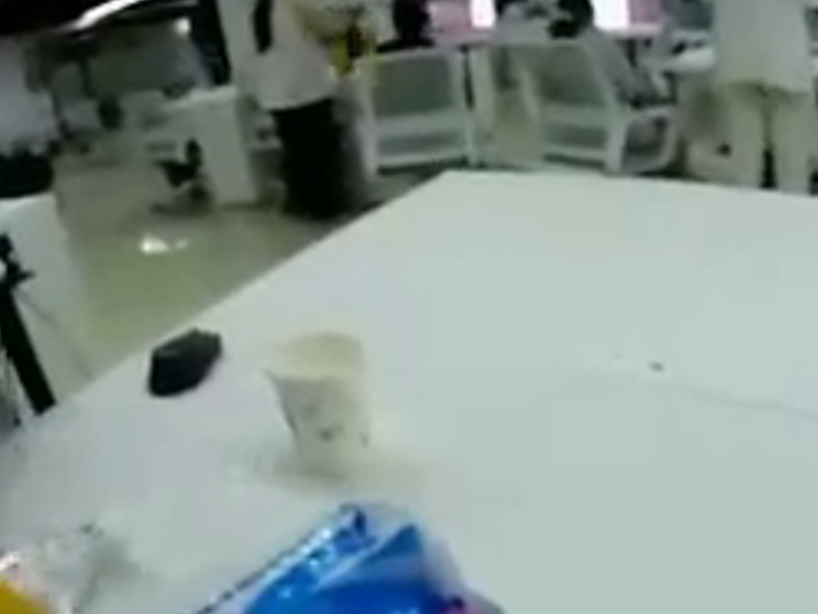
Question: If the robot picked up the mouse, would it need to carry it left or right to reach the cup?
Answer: Right

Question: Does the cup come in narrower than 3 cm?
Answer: Nope

